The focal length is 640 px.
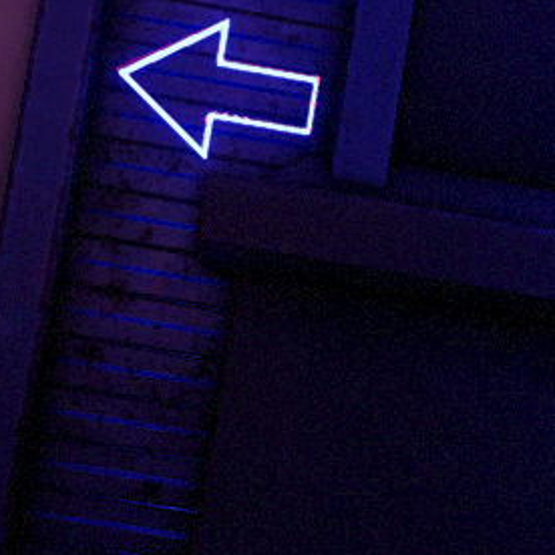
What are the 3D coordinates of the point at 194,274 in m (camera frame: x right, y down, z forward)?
(-0.60, 0.01, 4.58)

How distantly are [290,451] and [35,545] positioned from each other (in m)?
1.89

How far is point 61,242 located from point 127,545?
2.12 meters

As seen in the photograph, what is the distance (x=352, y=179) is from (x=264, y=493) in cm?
219

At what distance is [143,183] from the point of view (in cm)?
468

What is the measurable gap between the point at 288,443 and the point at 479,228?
5.88ft

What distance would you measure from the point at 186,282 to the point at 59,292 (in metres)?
0.88

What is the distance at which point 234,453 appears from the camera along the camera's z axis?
4003 mm

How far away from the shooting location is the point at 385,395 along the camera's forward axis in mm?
4157

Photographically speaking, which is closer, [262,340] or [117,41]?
[262,340]

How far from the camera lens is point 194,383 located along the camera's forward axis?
14.5 ft

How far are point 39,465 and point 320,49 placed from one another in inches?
141

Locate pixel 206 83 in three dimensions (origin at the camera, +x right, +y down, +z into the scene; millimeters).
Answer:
(-524, -1331, 4868)

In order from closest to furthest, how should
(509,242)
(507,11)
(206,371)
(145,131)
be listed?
(509,242), (206,371), (145,131), (507,11)

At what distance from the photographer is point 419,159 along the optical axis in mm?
4965

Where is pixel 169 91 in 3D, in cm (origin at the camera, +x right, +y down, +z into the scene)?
(-78, -127, 483)

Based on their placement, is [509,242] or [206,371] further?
[206,371]

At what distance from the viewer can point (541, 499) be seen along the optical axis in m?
4.11

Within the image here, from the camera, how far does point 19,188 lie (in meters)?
4.38

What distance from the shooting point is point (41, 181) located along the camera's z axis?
440 cm

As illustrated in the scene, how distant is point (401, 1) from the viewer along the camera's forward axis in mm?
4855

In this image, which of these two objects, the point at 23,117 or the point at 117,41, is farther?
the point at 117,41

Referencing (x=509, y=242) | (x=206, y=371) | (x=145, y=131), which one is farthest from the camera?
(x=145, y=131)
